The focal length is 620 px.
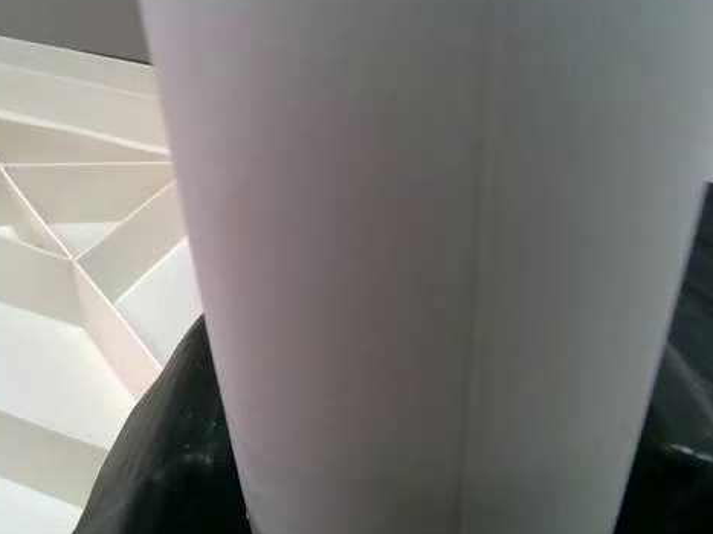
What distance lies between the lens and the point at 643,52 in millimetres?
47

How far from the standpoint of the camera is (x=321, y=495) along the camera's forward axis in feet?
0.183

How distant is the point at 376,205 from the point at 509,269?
0.49 inches

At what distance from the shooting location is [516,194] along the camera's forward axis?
0.162ft

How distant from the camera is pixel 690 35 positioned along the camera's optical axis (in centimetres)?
4.8

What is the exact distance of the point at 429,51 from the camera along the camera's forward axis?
4.4cm

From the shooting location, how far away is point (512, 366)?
56mm

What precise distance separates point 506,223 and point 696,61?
0.020 metres

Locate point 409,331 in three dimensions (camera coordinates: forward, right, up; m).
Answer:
(0.054, 0.005, -0.006)

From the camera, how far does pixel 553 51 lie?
4.4 cm

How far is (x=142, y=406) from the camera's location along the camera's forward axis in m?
0.066

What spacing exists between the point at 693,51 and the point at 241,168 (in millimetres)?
38

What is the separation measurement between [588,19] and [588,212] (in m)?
0.015

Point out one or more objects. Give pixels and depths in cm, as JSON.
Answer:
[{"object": "leg", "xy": [472, 186], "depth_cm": 4.9}]

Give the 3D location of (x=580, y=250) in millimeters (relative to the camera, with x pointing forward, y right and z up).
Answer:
(52, 19, 1)
